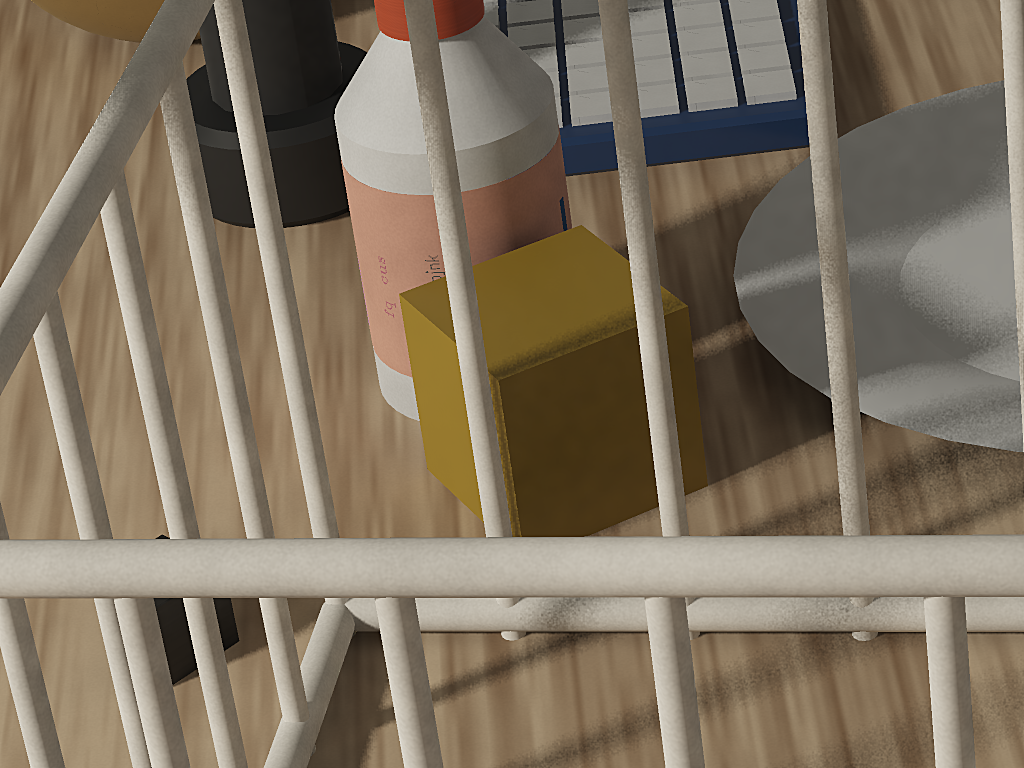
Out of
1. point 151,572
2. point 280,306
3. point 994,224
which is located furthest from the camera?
point 994,224

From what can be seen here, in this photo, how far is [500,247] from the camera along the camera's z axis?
0.943m

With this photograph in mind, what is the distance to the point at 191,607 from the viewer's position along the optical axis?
764 mm

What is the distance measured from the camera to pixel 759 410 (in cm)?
96.0

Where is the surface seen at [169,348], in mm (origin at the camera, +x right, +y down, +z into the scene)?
(-105, -11, 1031)

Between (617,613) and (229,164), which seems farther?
(229,164)

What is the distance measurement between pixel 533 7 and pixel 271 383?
0.220 m

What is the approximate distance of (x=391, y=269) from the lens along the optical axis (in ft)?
3.123

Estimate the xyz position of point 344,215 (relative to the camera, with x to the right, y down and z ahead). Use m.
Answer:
(-0.054, -0.054, 1.090)

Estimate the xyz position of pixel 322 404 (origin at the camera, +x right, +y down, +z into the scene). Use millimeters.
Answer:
(-56, 6, 992)

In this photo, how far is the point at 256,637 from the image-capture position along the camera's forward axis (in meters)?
0.896

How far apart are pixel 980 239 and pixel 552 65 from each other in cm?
17.8

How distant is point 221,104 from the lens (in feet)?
3.566

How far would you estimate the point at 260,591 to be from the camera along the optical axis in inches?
22.25

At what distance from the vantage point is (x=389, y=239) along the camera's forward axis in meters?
0.946

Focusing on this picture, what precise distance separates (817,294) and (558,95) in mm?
156

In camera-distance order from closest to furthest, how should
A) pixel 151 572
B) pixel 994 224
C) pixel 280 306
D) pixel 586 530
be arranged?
pixel 151 572
pixel 280 306
pixel 586 530
pixel 994 224

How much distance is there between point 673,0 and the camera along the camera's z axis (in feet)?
3.792

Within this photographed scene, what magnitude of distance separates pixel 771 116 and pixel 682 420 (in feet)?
0.643

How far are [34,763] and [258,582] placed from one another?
0.392 feet

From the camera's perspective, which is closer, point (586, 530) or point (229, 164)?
point (586, 530)

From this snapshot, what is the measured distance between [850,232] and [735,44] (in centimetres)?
13.1
